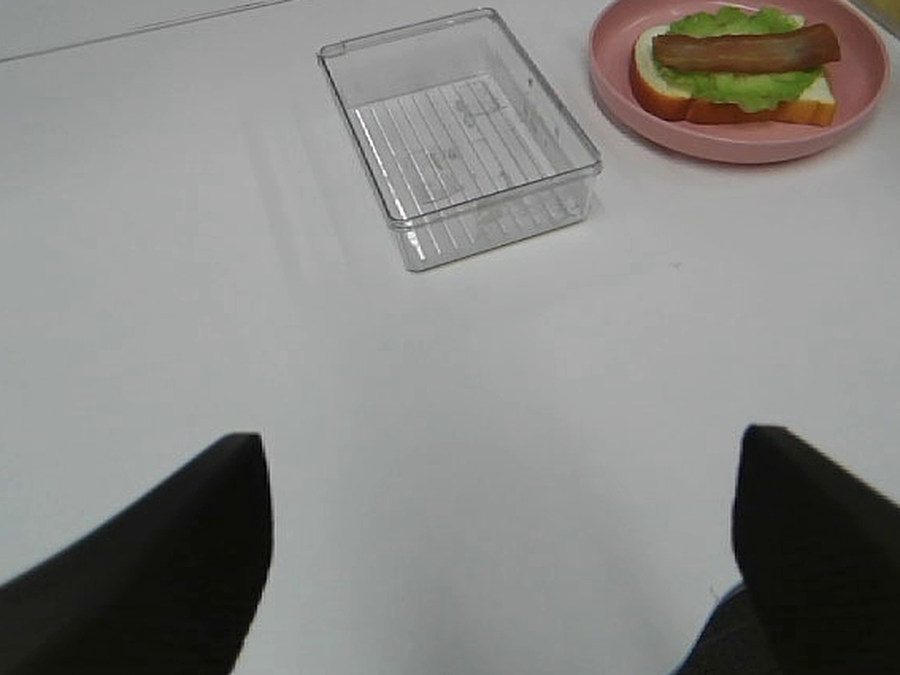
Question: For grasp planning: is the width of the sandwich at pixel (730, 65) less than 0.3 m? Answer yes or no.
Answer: yes

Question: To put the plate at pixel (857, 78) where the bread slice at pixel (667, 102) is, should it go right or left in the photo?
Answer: left

